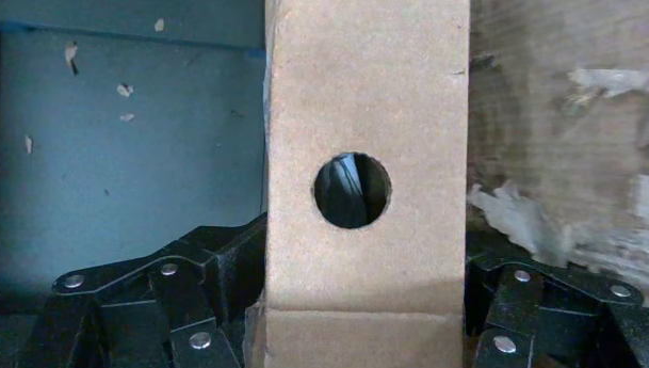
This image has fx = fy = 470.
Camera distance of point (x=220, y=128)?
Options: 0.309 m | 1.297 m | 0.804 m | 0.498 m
0.309 m
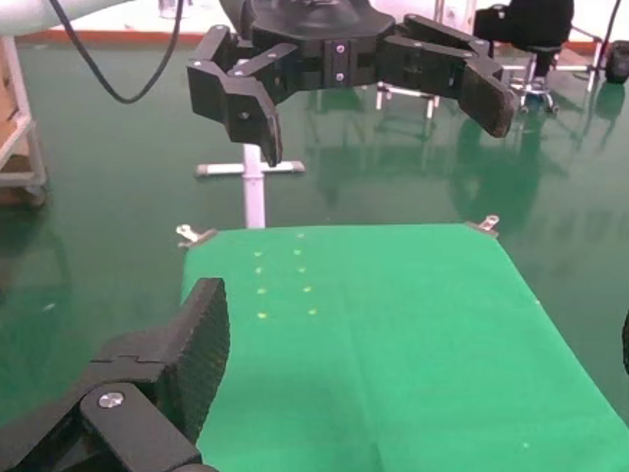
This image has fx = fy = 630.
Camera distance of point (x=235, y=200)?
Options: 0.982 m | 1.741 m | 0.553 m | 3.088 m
3.088 m
